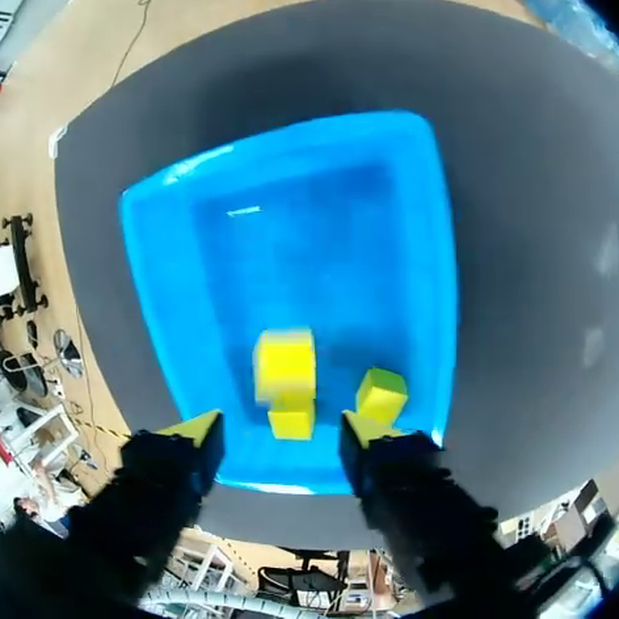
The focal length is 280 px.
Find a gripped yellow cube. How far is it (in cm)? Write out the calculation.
Pixel: (283, 356)
Opposite edges: (282, 332), (286, 393)
Apparent span = √((286 - 282)² + (393 - 332)²) = 61 px
Physical span ≈ 4.5 cm
Distance from the camera = focal length · physical span / apparent span = 280 · 4.5 / 61 = 20.7 cm
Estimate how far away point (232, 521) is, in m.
0.33
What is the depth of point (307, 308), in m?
0.20
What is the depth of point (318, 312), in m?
0.20
